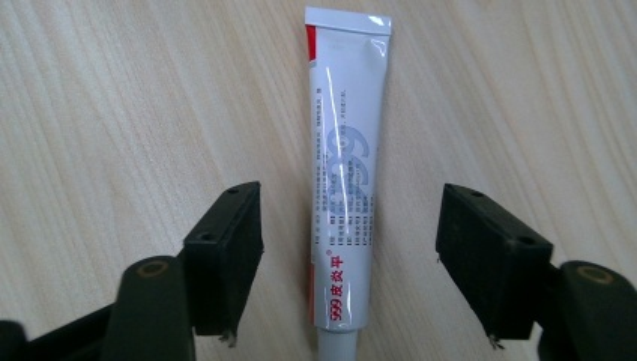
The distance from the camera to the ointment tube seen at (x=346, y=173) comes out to 116 millimeters.
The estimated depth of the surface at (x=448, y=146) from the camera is 137 millimeters.
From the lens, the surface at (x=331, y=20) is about 125 millimeters away.
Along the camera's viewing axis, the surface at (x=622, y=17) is 145 millimeters out.
